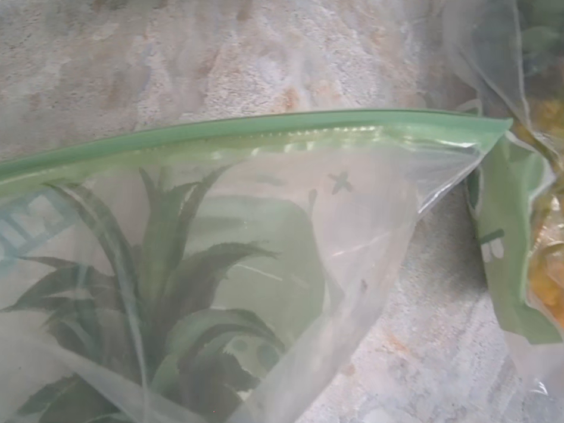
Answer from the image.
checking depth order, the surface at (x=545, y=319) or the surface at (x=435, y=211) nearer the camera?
surface at (x=545, y=319)
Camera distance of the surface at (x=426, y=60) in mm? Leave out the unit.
308
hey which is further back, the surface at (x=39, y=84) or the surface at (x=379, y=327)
surface at (x=379, y=327)
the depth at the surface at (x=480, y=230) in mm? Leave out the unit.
289
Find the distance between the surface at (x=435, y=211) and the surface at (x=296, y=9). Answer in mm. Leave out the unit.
170
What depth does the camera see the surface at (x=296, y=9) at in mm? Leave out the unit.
262
